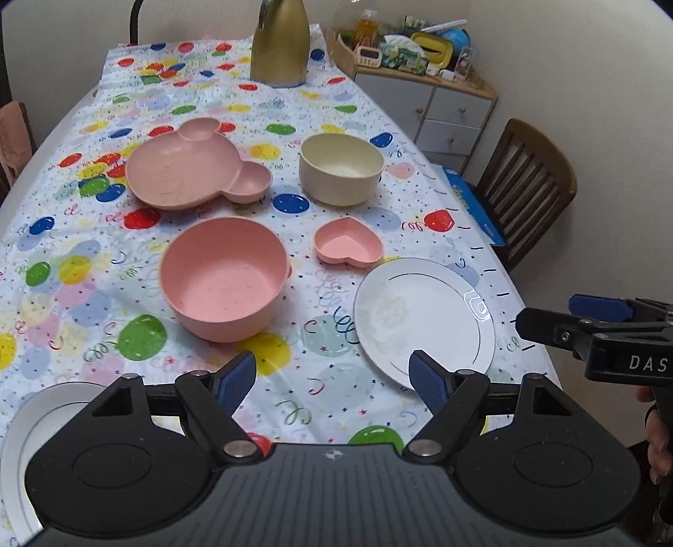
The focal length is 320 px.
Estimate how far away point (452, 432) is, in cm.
6.4
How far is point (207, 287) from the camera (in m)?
0.29
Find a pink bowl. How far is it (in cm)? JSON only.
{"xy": [225, 270], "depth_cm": 29.8}
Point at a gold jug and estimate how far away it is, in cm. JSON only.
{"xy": [281, 42], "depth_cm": 54.6}
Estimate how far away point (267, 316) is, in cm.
25.0
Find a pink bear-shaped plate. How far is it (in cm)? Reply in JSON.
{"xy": [188, 165], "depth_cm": 40.1}
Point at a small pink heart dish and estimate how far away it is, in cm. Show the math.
Position in the image: (344, 240)
Opposite edges: (314, 237), (383, 245)
Span in pixels = √((383 - 314)² + (245 - 237)²) = 69 px
Physical span ≈ 7.7 cm
Distance = focal length × physical span / span in pixels = 320 × 7.7 / 69 = 35.7 cm
